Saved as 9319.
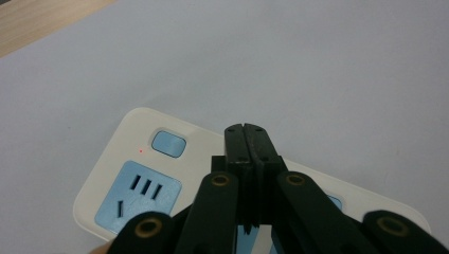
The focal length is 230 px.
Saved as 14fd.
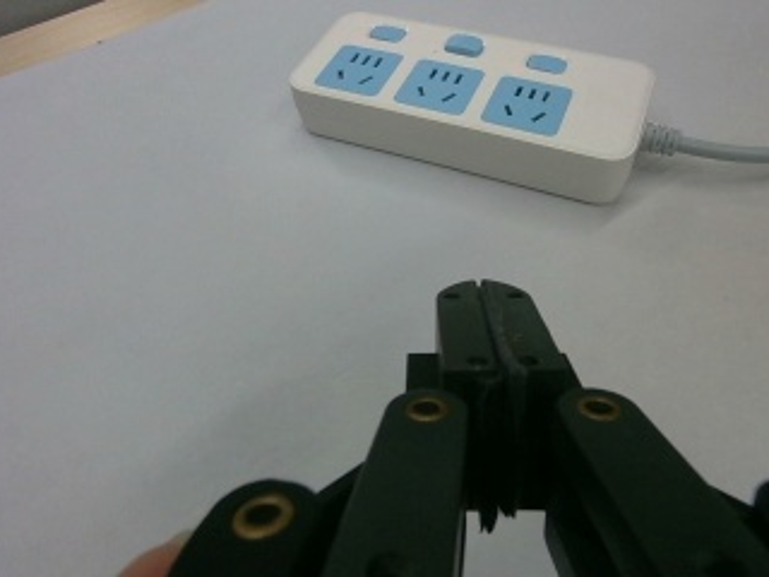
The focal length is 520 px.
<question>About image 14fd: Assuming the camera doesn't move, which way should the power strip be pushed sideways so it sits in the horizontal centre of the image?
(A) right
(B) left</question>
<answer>(B)</answer>
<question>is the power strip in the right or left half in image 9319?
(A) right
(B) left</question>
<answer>(B)</answer>
